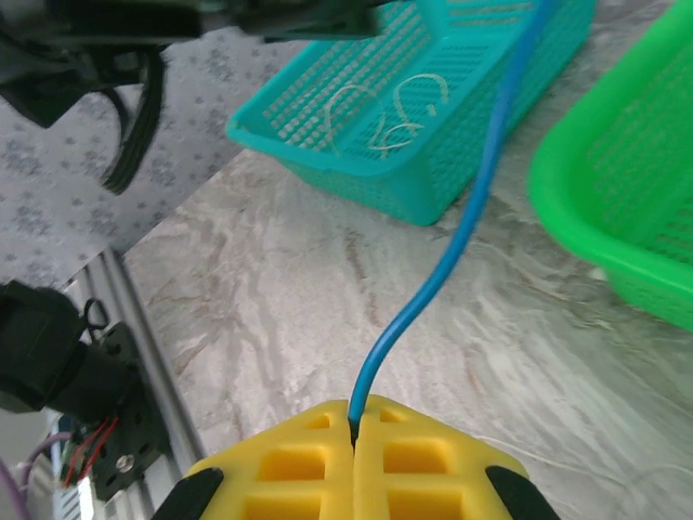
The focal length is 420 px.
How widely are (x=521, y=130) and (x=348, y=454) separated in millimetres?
395

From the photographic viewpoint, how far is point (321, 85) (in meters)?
0.49

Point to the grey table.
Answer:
(325,282)

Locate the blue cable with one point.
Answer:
(476, 184)

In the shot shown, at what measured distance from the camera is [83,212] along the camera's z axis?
2.010 ft

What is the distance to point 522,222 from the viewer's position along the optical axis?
330mm

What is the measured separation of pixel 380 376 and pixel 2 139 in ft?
1.84

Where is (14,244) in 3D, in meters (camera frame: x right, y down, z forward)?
(-0.461, -0.022, 0.579)

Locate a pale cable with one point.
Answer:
(401, 127)

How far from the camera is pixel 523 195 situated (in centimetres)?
34.5

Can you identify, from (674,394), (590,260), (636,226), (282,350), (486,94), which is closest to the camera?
(590,260)

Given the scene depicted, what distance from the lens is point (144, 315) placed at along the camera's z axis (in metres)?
0.49

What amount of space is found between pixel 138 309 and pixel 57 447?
0.16 m

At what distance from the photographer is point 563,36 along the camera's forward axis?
0.37m

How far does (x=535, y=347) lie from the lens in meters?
0.27

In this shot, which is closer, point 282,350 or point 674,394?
point 674,394

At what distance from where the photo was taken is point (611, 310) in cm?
26.0

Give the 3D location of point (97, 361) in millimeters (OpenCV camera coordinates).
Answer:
(-223, 90, 374)

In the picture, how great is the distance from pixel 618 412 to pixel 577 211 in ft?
0.37

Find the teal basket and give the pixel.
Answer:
[325,153]

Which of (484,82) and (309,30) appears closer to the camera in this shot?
(309,30)
